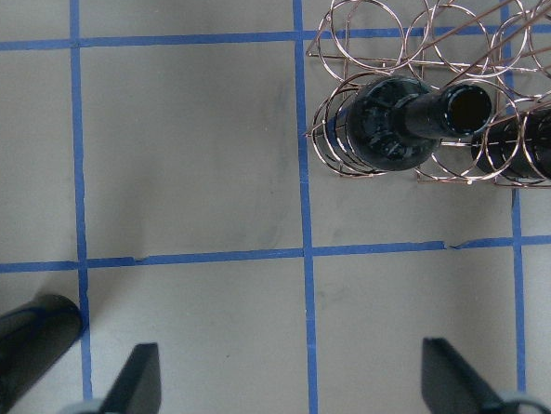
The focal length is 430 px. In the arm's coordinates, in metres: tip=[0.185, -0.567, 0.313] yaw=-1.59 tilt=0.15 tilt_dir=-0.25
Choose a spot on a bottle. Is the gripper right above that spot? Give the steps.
Bottle: pixel (397, 121)
Spot straight below the gripper: (258, 260)
Offset right in the image ≈ 0.086 m
Offset up in the image ≈ 0.111 m
Image right, in the arm's axes = (cos(yaw), sin(yaw)) = (cos(-1.59), sin(-1.59)) = (-0.019, -1.000)
Image up, in the arm's axes = (-sin(yaw), cos(yaw)) = (1.000, -0.019)
Move = offset right × image right + offset up × image up = 0.086 × (-0.019, -1.000) + 0.111 × (1.000, -0.019) = (0.109, -0.088) m
Target = tip + move = (0.185, -0.567) + (0.109, -0.088) = (0.294, -0.655) m
Distance to move = √(0.109² + (-0.088)²) = 0.140 m
Lined up (within 0.02 m)? 0.140 ≥ 0.02, so no
